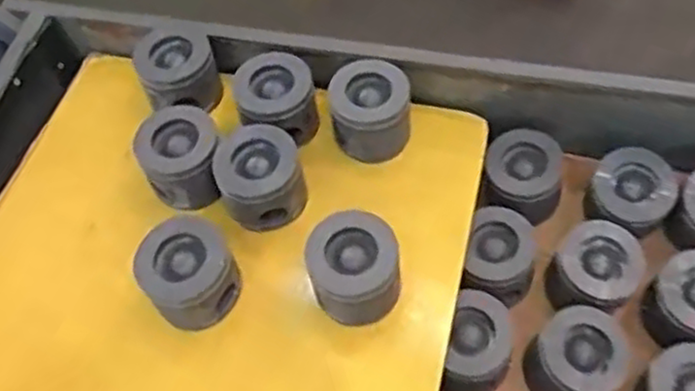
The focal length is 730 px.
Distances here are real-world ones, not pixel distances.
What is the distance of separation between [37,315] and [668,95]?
67.1 centimetres

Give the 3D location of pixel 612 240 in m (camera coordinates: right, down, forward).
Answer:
(0.267, 0.045, 0.738)

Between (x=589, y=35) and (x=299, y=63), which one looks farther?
(x=589, y=35)

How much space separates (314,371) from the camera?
688mm

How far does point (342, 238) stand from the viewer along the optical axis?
0.673 metres

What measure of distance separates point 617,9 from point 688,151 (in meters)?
1.079

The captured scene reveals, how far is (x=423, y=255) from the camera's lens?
74.0 centimetres

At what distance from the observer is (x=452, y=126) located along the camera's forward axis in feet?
2.635

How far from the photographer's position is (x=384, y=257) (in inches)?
26.43

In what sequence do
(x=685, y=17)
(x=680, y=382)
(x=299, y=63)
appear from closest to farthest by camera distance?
(x=680, y=382) → (x=299, y=63) → (x=685, y=17)

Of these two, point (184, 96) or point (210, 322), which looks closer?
point (210, 322)

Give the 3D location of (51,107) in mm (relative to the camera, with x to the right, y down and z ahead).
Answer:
(-347, -105, 870)

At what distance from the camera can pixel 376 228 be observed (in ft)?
2.204

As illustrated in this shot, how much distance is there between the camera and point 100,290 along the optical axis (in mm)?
767

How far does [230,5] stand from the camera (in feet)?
6.576

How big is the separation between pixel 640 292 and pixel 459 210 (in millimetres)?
209

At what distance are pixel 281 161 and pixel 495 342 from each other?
0.882 feet

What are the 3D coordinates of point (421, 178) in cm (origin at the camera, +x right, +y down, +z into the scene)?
(8.0, -1.9, 78.8)

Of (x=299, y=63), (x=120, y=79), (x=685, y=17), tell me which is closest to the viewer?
(x=299, y=63)

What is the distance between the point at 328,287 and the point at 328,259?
25 millimetres

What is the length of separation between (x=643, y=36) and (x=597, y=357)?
128.1cm

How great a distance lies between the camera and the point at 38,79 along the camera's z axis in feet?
2.839

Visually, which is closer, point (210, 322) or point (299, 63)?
point (210, 322)
